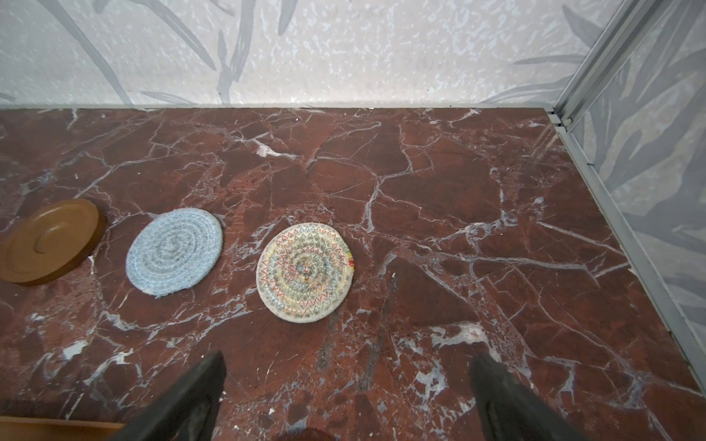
distance from camera to the point at (414,161)? Answer in cm. Reply in plain English. -> About 35 cm.
distance from camera to the point at (540,133)? Answer in cm. Reply in plain English. -> About 37 cm.
distance from camera to the point at (534,210)? Answer in cm. Reply in plain English. -> About 30 cm.
